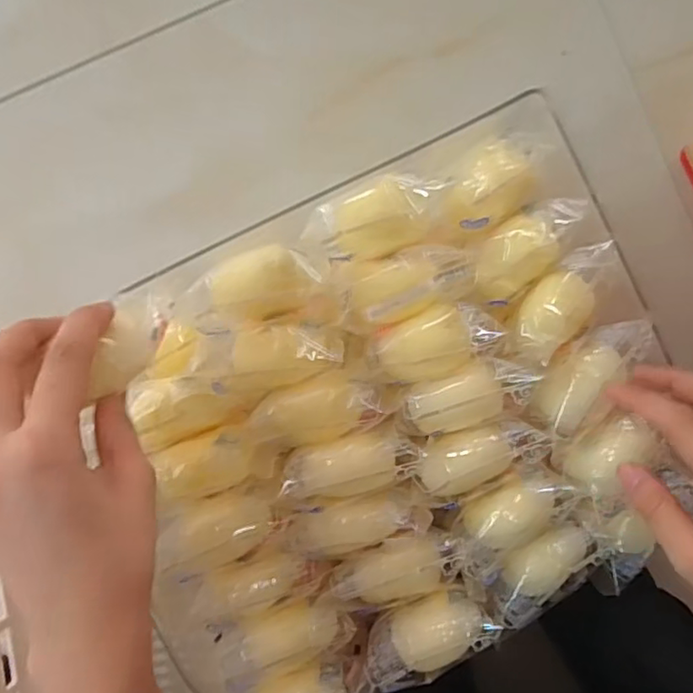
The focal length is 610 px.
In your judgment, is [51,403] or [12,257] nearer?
[51,403]

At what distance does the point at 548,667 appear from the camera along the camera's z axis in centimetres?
49.1

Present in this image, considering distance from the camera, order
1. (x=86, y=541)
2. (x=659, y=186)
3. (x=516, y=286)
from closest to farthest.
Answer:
(x=86, y=541) → (x=516, y=286) → (x=659, y=186)

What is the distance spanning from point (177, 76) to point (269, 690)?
1.494 ft

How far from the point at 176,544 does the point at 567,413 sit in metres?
0.25

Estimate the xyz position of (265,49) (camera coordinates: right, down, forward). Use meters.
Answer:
(-0.058, -0.225, 0.518)

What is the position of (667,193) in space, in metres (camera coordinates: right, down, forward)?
(0.267, -0.123, 0.495)

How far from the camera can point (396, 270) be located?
0.36 metres

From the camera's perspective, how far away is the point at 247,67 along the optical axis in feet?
1.70

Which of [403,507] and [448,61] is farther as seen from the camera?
[448,61]

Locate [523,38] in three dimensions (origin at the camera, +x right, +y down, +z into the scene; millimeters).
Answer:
(149, -246, 519)

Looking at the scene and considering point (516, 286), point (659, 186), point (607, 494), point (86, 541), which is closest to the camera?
point (86, 541)

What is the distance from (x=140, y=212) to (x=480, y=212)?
0.30 meters

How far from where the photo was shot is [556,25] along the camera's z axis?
0.52 m

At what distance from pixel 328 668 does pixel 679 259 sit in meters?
0.42

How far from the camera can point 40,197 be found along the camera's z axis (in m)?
0.53

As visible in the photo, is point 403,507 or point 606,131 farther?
point 606,131

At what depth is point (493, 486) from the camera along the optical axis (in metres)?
0.35

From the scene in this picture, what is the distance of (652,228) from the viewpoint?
1.654ft

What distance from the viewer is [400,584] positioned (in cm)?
34.0

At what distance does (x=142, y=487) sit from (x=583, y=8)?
0.50m

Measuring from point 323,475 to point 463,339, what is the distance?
110 mm

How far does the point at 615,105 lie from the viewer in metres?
0.51
